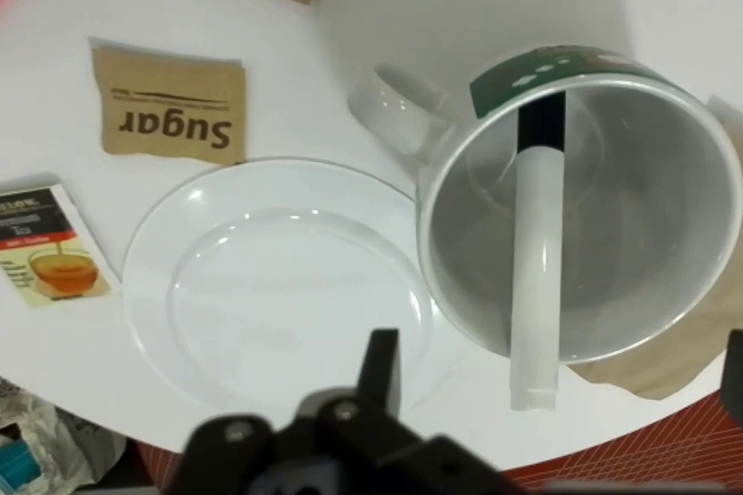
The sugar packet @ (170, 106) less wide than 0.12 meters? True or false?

True

